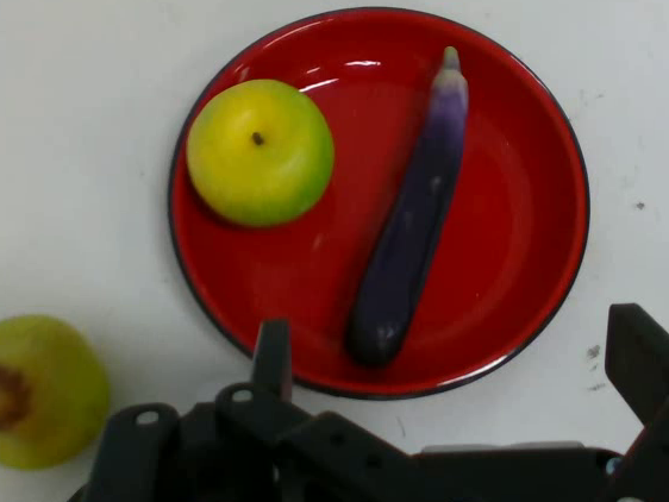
Query: Kindly provide the distance between the purple eggplant located at (413, 220) and the green apple located at (261, 152).
Result: 9.2 cm
Query: Relative to the pear located at (25, 387), how far back does the red plate located at (519, 202) sit?
Result: 11.7 cm
Query: Estimate how far from the lens the green apple located at (261, 152) is.
Result: 38.6 cm
Query: Depth to the purple eggplant located at (413, 220), please.
Result: 40.0 cm
